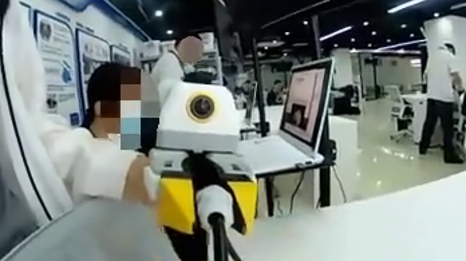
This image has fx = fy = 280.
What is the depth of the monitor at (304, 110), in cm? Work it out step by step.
Real size ≈ 21.7 cm
Edges: (298, 139), (315, 62)
Apparent size = √((315 − 298)² + (139 − 62)²) = 79 px
Depth = focal length × real size / apparent size = 280 × 21.7 / 79 = 76.9 cm
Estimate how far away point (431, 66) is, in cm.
280.2
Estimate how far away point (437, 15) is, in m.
4.40
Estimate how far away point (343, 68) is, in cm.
508.4
